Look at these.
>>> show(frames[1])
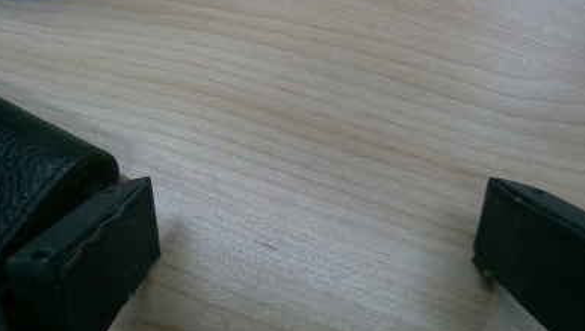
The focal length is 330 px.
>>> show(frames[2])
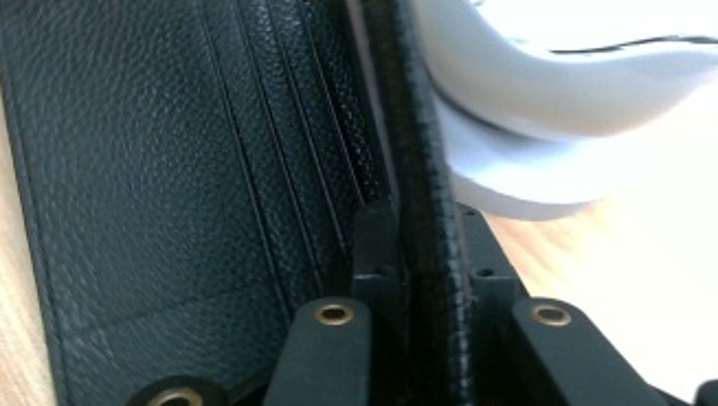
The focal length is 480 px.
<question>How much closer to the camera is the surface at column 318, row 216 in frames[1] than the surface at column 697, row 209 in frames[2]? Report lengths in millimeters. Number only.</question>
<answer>145</answer>
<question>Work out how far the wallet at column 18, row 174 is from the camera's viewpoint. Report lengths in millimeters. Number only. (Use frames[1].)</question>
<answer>82</answer>
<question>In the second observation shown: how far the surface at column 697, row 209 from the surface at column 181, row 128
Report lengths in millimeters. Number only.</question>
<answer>254</answer>
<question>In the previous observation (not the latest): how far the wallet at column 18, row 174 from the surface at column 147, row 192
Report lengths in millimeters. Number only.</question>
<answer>35</answer>
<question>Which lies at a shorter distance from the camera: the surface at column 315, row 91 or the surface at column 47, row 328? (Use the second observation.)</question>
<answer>surface at column 47, row 328</answer>
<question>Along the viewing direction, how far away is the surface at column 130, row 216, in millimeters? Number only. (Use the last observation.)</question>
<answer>119</answer>
